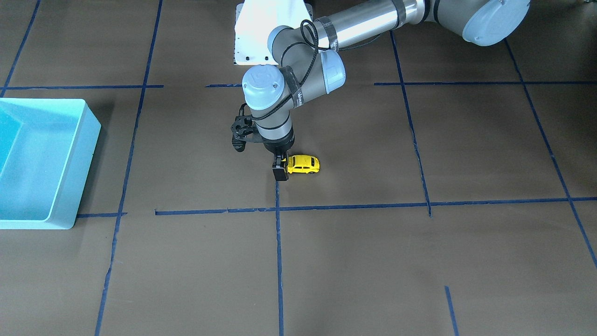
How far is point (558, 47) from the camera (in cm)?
112.2
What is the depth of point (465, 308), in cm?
75.6
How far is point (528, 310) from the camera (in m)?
0.756
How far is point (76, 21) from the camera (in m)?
1.065
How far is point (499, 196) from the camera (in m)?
0.878
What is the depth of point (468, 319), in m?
0.748
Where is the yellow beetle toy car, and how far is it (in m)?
(297, 164), 0.852 m
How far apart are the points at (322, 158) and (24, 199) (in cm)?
76.6
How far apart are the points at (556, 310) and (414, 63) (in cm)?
78.2
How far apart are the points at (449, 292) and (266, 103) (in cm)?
61.2
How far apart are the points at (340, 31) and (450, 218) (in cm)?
54.7
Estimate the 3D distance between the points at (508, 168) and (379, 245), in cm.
45.0
